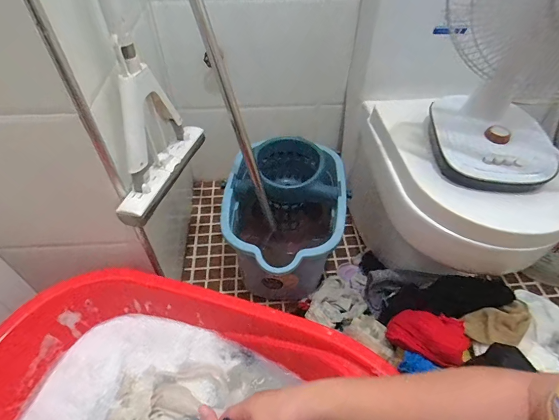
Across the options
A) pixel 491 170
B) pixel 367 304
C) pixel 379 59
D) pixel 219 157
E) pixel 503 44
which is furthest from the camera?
pixel 219 157

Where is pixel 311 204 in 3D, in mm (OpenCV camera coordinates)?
(82, -15, 871)

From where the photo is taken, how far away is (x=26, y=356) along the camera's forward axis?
0.67 m

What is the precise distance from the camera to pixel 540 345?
2.013 ft

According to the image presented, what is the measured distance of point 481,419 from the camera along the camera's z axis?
31.5 centimetres

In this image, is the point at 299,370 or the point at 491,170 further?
the point at 299,370

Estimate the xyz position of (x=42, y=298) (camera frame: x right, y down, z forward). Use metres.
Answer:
(-0.467, 0.173, 0.666)

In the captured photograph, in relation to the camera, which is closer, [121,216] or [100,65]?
[100,65]

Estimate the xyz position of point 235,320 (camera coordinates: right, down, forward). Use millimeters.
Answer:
(-93, 234, 715)

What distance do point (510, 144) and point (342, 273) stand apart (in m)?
0.55

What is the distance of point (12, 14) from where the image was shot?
0.49 meters

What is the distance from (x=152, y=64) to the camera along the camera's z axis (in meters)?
0.97

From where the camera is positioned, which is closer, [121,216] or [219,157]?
[121,216]

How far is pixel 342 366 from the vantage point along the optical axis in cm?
62.1

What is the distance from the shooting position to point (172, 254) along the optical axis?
106.7cm

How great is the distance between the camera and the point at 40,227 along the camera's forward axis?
0.67 meters

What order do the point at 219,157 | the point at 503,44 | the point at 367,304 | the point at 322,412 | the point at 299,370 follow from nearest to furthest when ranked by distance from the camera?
the point at 322,412 → the point at 503,44 → the point at 299,370 → the point at 367,304 → the point at 219,157

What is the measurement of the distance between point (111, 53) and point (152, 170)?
20.6 cm

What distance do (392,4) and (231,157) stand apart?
0.65 meters

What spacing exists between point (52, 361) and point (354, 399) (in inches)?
26.11

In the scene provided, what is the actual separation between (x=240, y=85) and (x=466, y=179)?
68.3cm

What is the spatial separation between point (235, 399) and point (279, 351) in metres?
0.12

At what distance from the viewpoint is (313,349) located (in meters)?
0.65
